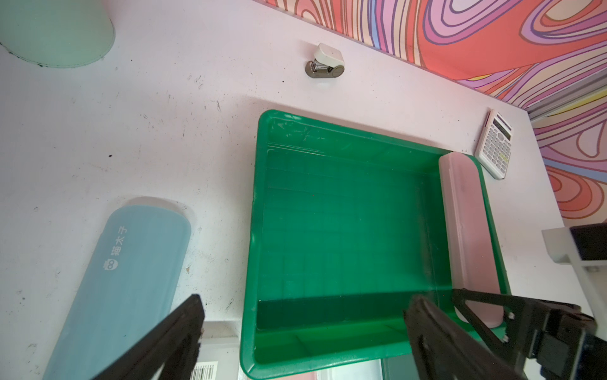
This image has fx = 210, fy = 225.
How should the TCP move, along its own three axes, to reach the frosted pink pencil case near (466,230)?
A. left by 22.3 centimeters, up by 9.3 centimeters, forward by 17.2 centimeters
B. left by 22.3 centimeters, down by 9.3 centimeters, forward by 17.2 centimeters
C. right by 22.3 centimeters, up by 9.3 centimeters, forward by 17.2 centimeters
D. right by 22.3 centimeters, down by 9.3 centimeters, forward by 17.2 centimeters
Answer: D
